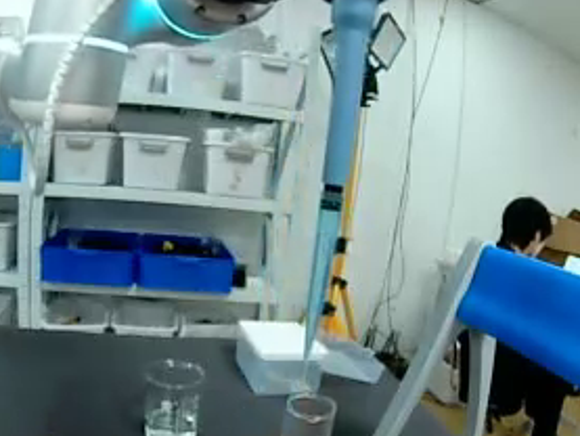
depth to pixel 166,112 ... 7.1 feet
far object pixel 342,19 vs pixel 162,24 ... pixel 162,24
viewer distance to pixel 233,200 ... 6.3 feet
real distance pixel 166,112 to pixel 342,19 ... 7.1 feet
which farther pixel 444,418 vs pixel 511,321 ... pixel 444,418
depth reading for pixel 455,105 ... 9.4 feet
